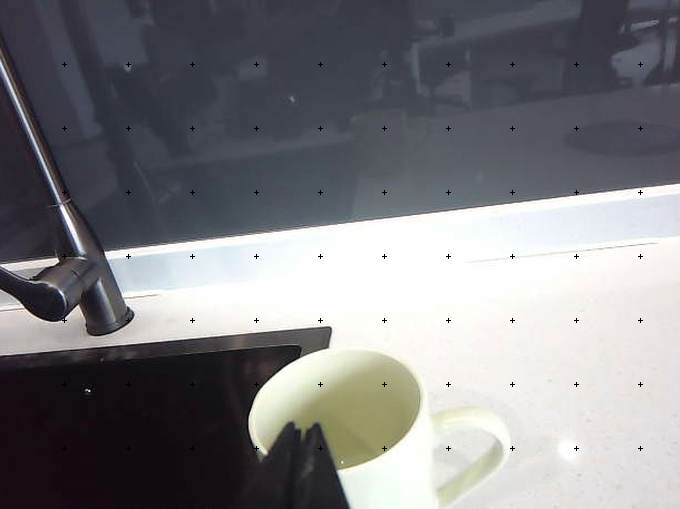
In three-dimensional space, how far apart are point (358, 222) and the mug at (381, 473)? Estimated: 36.3 cm.
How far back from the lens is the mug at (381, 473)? I'd estimate 22.1 cm.
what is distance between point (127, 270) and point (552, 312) About 46.1 cm apart.
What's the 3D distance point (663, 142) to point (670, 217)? Around 7.5 cm, point to point.
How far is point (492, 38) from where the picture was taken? It's 46.7 cm away.
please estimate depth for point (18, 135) Depth: 47.3 cm.
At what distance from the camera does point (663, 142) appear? Its depth is about 49.3 cm.
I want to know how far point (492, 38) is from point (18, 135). My estimate is 44.5 cm.
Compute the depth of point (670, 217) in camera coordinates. That's 49.9 cm.
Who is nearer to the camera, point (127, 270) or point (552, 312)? Point (552, 312), by the look of it.
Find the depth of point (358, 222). Depth: 55.9 cm.
